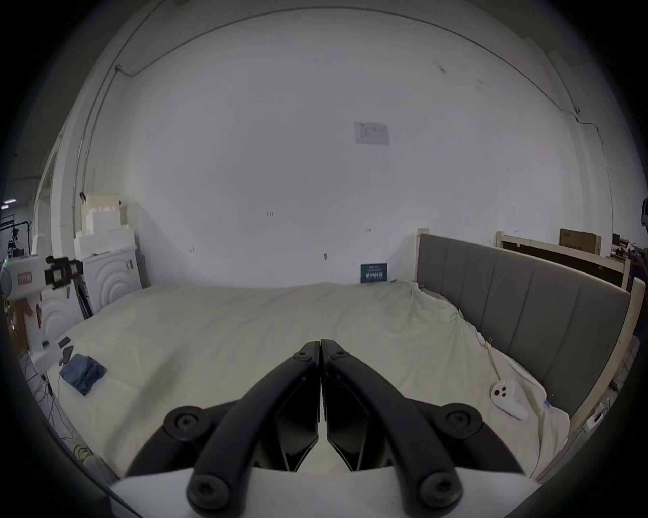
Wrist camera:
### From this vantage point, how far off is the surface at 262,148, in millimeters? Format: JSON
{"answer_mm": 1062}

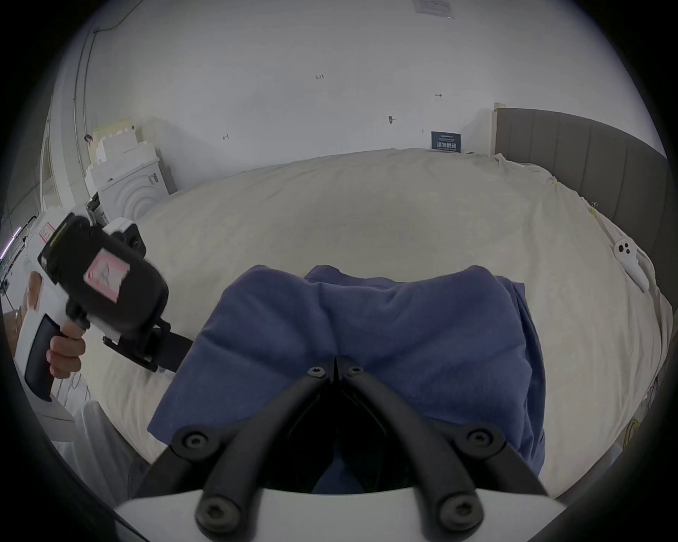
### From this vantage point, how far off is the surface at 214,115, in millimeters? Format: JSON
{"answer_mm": 839}

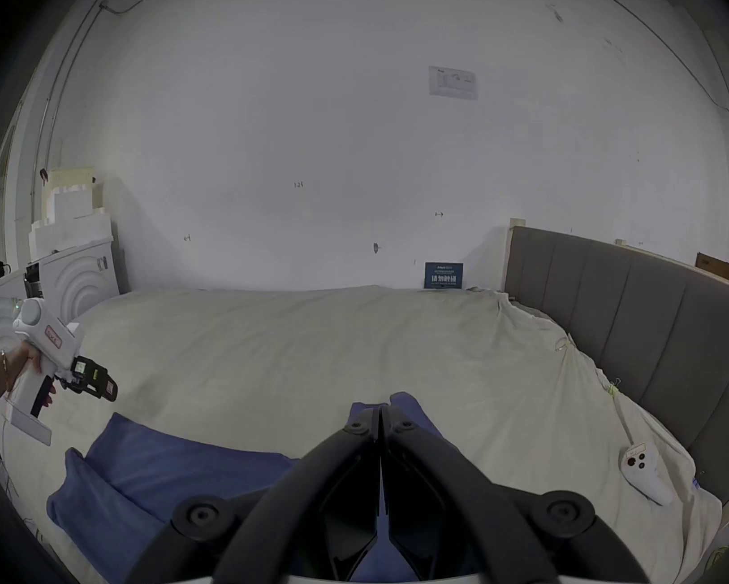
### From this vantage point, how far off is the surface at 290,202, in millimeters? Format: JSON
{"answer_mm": 1051}

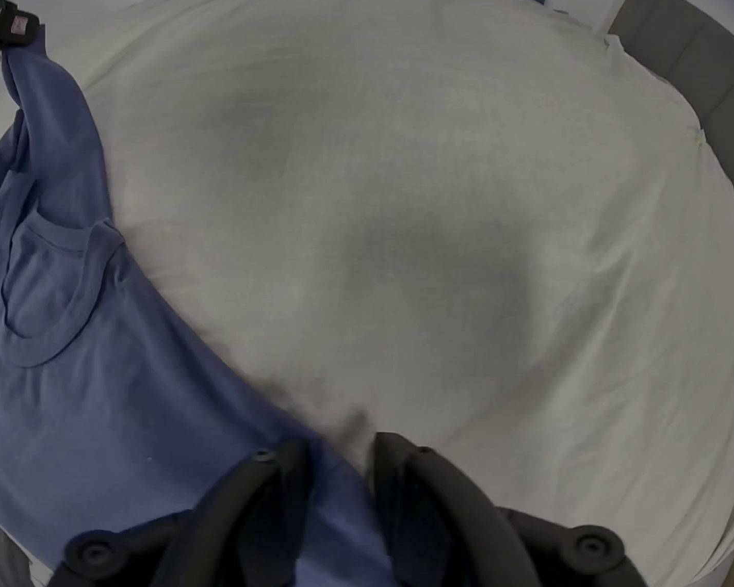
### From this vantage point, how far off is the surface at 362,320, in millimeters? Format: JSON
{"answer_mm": 116}

